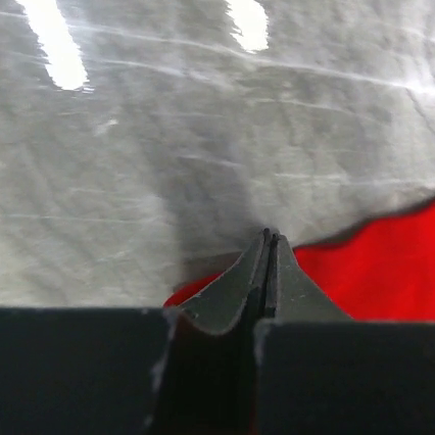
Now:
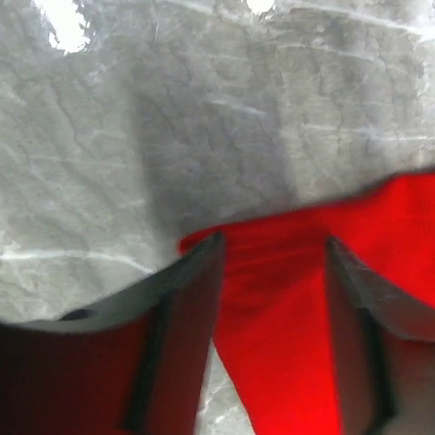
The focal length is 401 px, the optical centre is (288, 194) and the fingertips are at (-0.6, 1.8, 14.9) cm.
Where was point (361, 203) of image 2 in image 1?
[338, 247]
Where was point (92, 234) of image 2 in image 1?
[72, 288]
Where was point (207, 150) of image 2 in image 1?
[183, 202]
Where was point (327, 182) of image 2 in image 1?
[304, 227]
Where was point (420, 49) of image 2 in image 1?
[386, 98]
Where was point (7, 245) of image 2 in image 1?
out of view
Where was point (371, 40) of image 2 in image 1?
[338, 92]
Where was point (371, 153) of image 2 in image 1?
[345, 198]
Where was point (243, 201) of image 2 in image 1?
[221, 250]
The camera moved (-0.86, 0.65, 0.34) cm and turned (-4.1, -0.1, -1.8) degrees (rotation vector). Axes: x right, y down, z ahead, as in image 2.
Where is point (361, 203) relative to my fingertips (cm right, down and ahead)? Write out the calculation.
Same point in image 1: (338, 247)
Lens distortion: small
With the camera's turn undone = (338, 247) rotated by (4.1, 0.1, 1.8) degrees = (337, 220)
Parallax in x = 337 - 361 = -24 px
Pixels from centre = 337 - 288 = 49 px
Depth = (focal length · move right - pixels from centre · move ahead) / parallax = (401 · (-0.86) - 49 · 0.34) / (-24) = (-344.86 - 16.66) / (-24) = -361.52 / (-24) = 15.1 cm
Right of the camera = (x - centre x) · depth / focal length = (361 - 288) · 15.1 / 401 = 2.7 cm
Down from the camera = (y - centre y) · depth / focal length = (203 - 194) · 15.1 / 401 = 0.3 cm
Offset = (right, down, depth) - fingertips = (2.7, 0.3, 15.1) - (-0.6, 1.8, 14.9) = (3.3, -1.5, 0.2) cm
Between the fingers? maybe
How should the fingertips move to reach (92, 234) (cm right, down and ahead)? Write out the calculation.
Same point in image 1: (72, 288)
Lens distortion: small
With the camera's turn undone = (72, 288) rotated by (4.1, 0.1, 1.8) degrees = (73, 251)
Parallax in x = 73 - 92 = -19 px
Pixels from centre = 73 - 288 = -215 px
Depth = (focal length · move right - pixels from centre · move ahead) / parallax = (401 · (-0.86) - (-215) · 0.34) / (-19) = (-344.86 - (-73.1)) / (-19) = -271.76 / (-19) = 14.3 cm
Right of the camera = (x - centre x) · depth / focal length = (92 - 288) · 14.3 / 401 = -7.0 cm
Down from the camera = (y - centre y) · depth / focal length = (234 - 194) · 14.3 / 401 = 1.4 cm
Offset = (right, down, depth) - fingertips = (-7.0, 1.4, 14.3) - (-0.6, 1.8, 14.9) = (-6.4, -0.4, -0.6) cm
Between the fingers? no
